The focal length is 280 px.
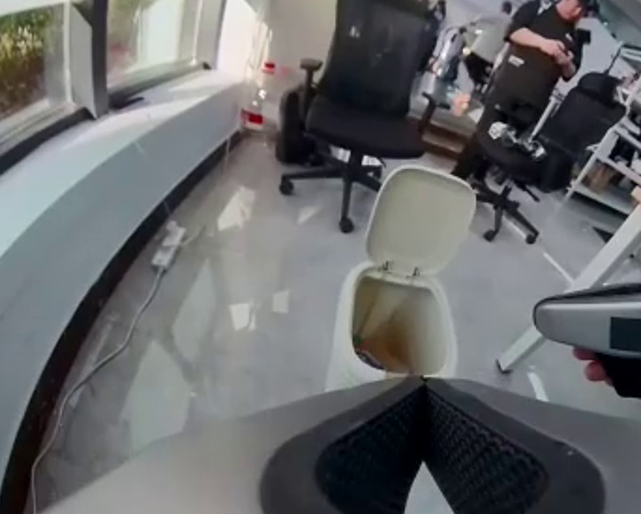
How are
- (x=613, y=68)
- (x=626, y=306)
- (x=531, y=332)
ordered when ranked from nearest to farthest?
(x=626, y=306) → (x=531, y=332) → (x=613, y=68)

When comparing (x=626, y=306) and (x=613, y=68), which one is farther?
(x=613, y=68)

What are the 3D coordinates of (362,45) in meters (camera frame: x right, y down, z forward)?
(0.136, -0.986, 1.139)

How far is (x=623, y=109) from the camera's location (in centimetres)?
79.9

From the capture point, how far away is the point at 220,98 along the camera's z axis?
4.250 ft

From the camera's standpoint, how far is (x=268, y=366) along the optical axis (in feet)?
2.62

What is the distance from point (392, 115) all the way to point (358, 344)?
1101 millimetres

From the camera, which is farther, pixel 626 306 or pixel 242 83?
pixel 242 83

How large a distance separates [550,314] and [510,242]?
1634 millimetres

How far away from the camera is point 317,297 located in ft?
3.25

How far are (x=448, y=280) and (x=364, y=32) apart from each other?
1.22 m

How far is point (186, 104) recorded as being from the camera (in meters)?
1.09

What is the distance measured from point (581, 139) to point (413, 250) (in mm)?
1423

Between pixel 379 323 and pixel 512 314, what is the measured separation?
73.3 centimetres

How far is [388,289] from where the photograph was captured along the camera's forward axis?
61.7cm

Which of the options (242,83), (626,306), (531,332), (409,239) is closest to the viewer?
(626,306)

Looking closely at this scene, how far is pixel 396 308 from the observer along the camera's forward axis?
668mm

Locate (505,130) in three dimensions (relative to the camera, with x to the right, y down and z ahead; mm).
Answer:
(1023, -750, 1301)

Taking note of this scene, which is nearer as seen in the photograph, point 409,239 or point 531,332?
point 409,239

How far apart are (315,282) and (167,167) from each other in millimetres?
701

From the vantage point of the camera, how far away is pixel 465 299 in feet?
3.47

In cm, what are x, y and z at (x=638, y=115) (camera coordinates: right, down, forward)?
(353.4, -170.4, 168.5)

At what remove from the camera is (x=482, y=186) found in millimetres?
1712
